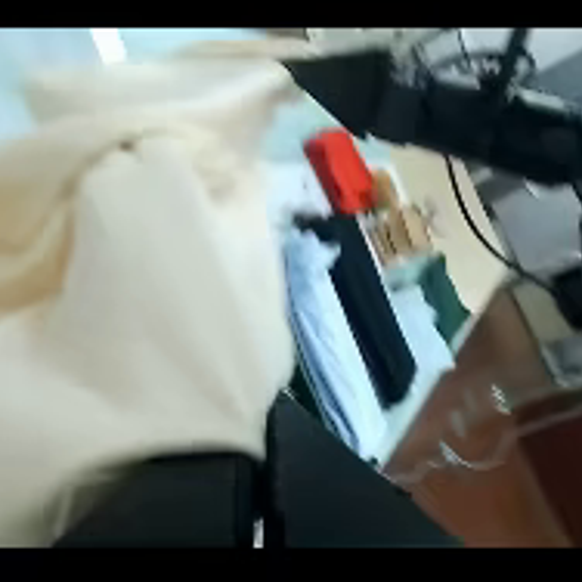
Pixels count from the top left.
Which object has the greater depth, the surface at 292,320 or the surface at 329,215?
the surface at 329,215
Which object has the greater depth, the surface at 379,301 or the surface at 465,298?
the surface at 465,298
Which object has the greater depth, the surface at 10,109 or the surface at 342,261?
the surface at 342,261
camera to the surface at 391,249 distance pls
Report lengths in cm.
165cm
